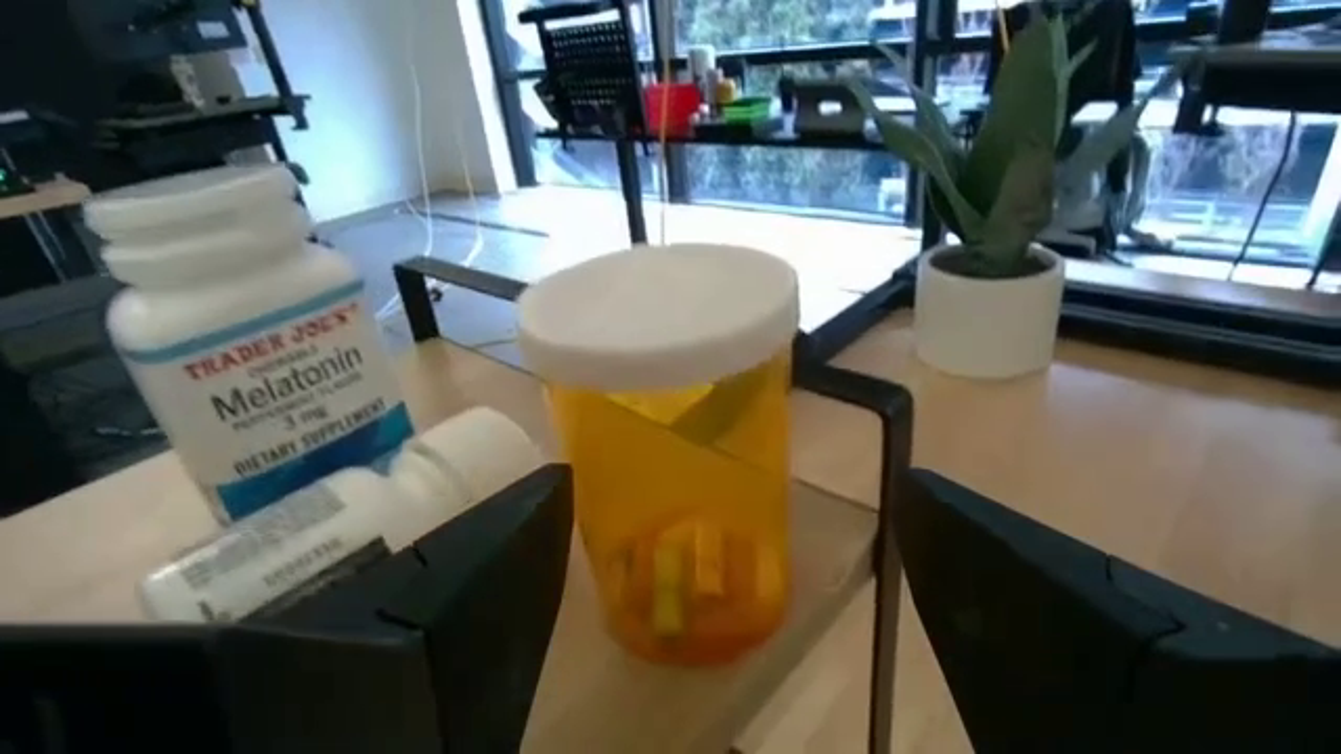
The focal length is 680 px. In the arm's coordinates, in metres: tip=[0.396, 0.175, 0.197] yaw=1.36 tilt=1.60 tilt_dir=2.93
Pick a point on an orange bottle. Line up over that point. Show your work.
Orange bottle: at (671, 453)
Spot straight below the gripper: (738, 499)
Offset right in the picture ≈ -0.010 m
Offset up in the picture ≈ 0.003 m
Picture right, in the arm's axes = (cos(yaw), sin(yaw)) = (cos(1.36), sin(1.36)) = (0.209, 0.978)
Picture up, in the arm's axes = (-sin(yaw), cos(yaw)) = (-0.978, 0.209)
Move = offset right · picture right + offset up · picture up = -0.010 · (0.209, 0.978) + 0.003 · (-0.978, 0.209) = (-0.005, -0.009) m
Goal = tip + move = (0.396, 0.175) + (-0.005, -0.009) = (0.391, 0.166) m
Distance to move = √((-0.005)² + (-0.009)²) = 0.010 m
Lined up before moving (within 0.02 m)? 0.010 < 0.02, so yes
